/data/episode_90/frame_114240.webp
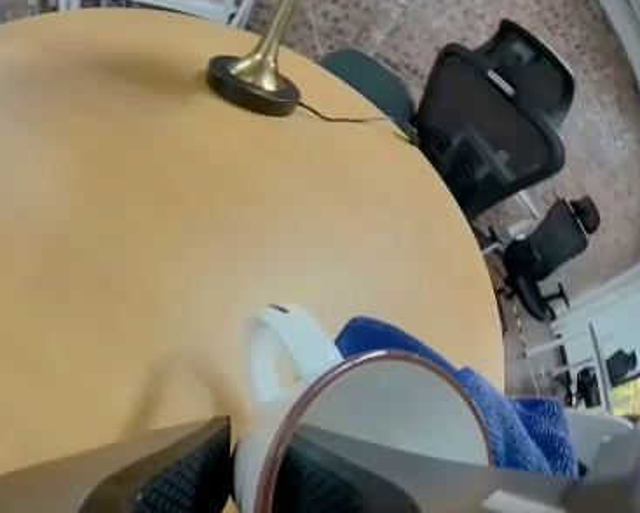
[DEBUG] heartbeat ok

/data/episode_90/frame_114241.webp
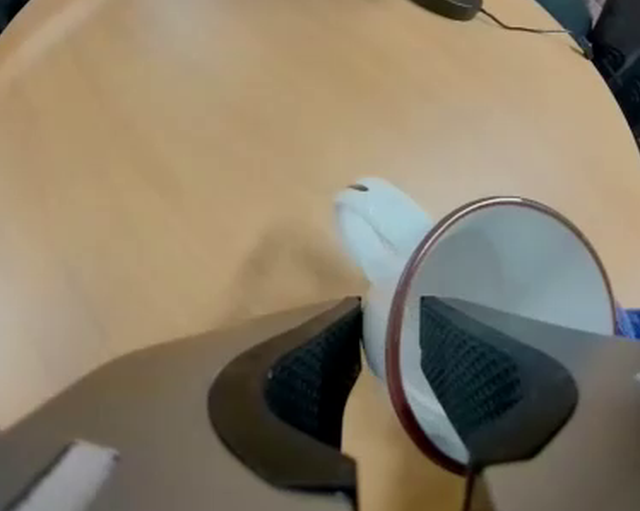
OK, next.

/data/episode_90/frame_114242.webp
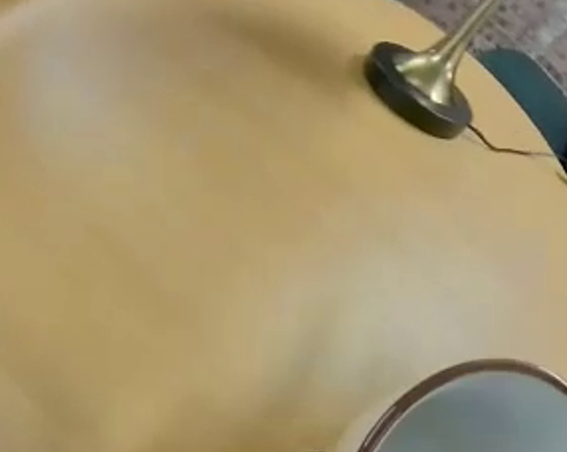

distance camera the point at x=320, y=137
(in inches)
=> 9.1 inches.
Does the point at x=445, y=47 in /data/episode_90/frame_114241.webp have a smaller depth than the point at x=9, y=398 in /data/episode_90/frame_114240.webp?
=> No.
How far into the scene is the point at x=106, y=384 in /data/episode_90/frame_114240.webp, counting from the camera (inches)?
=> 3.6 inches.
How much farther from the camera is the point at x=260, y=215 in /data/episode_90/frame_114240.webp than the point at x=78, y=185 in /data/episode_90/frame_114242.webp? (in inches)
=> 2.3 inches.
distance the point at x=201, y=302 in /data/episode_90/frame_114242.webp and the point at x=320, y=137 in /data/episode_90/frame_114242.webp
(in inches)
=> 6.0 inches.
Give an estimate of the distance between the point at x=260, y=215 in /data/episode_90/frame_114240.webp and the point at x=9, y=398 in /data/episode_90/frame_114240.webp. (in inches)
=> 8.3 inches.
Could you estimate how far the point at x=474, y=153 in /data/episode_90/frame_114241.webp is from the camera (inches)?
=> 6.9 inches.
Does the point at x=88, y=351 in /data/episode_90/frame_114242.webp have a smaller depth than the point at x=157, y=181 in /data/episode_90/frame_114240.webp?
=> Yes.
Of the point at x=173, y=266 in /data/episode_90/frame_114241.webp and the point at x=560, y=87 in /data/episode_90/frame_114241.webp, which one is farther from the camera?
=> The point at x=560, y=87 in /data/episode_90/frame_114241.webp.
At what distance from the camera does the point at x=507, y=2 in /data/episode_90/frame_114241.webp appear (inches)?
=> 9.4 inches.
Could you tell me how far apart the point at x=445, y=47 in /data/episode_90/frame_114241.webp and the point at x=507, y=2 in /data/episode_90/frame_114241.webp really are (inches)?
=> 12.2 inches.
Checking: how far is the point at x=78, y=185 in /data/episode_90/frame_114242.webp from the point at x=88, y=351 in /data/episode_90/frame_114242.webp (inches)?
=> 3.6 inches.
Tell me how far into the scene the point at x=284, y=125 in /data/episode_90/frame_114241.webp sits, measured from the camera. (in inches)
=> 6.6 inches.
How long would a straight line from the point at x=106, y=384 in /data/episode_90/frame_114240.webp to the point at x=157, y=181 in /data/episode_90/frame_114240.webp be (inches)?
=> 6.1 inches.
